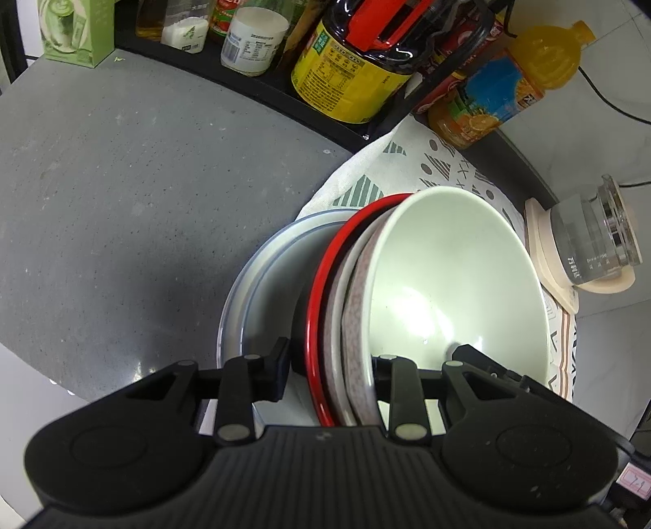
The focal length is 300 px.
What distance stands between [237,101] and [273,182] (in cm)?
9.4

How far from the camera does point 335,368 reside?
0.10 metres

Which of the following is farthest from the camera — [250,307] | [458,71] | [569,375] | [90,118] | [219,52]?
[569,375]

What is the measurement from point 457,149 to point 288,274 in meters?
0.34

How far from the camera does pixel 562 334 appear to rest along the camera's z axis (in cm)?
42.2

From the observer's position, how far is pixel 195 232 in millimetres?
203

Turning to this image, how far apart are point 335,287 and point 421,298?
104 mm

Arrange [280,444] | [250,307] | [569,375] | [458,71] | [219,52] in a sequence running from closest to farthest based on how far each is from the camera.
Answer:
1. [280,444]
2. [250,307]
3. [219,52]
4. [458,71]
5. [569,375]

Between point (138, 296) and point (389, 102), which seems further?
point (389, 102)

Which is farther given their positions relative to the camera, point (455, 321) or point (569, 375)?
point (569, 375)

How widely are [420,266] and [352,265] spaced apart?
0.279 ft

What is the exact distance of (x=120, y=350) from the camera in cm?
16.1

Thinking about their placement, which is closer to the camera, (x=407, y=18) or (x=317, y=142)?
(x=407, y=18)

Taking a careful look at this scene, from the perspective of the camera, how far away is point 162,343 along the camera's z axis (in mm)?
175

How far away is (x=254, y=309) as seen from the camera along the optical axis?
6.26 inches

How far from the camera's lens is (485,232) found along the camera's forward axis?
6.23 inches

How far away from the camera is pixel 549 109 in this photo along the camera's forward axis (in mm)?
318

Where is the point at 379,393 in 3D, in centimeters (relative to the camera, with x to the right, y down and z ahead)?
(1.9, 4.2, 9.7)

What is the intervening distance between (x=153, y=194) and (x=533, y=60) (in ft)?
1.32

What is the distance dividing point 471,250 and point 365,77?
0.16 m

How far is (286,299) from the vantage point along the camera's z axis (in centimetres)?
17.2

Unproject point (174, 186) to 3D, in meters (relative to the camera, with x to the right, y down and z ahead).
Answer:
(-0.112, -0.063, 0.203)

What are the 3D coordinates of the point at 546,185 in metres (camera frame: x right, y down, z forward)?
(0.426, -0.161, 0.444)
